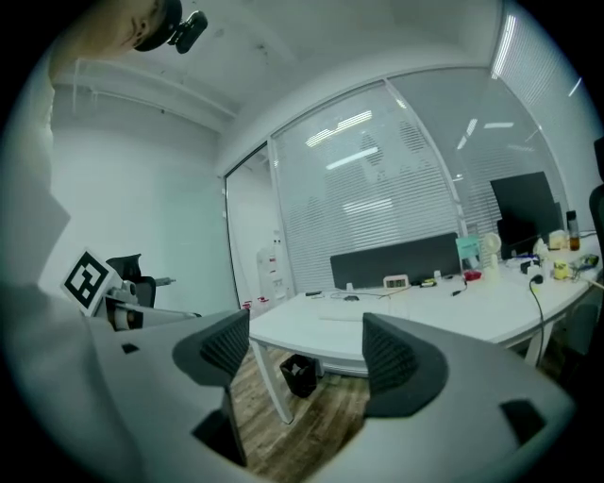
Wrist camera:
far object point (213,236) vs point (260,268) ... Point (260,268)
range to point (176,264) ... 119 centimeters
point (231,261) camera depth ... 170 centimeters
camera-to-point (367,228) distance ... 90 centimeters
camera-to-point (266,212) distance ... 282 centimeters
